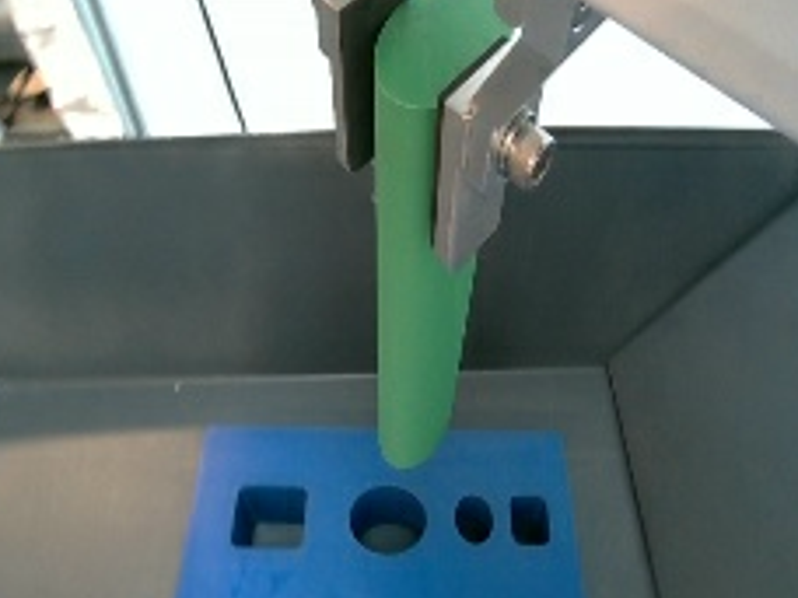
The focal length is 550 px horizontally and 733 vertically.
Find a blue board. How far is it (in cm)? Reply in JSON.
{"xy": [288, 585], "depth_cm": 31.0}
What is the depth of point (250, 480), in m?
0.339
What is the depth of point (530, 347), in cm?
42.1
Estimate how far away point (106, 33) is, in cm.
36.7
